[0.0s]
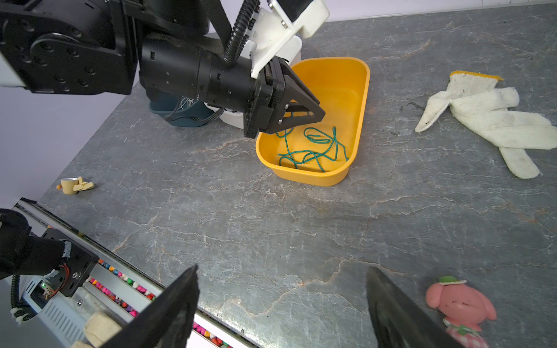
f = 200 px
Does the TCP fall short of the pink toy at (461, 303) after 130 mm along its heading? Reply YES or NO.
NO
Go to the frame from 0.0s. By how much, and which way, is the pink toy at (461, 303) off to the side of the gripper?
185 mm to the right
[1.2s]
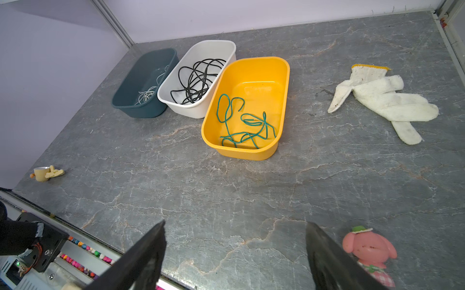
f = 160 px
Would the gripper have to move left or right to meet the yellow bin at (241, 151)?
Right
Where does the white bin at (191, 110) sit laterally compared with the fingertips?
103 mm to the left
